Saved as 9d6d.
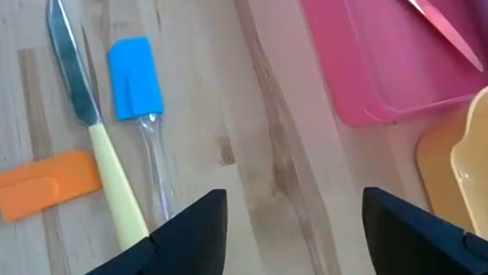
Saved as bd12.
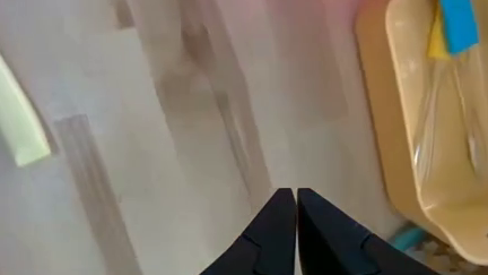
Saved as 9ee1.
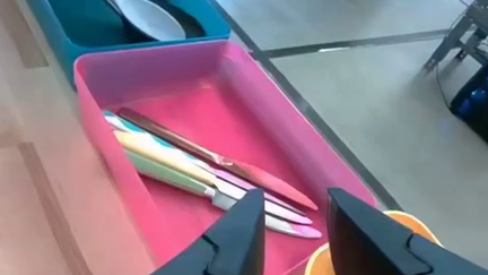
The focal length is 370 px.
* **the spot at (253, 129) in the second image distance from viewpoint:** 25.5 centimetres
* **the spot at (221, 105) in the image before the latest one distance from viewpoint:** 24.9 centimetres
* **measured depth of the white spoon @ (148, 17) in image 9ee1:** 45.3 centimetres
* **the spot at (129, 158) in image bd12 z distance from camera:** 23.5 centimetres
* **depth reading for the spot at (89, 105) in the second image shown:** 22.9 centimetres
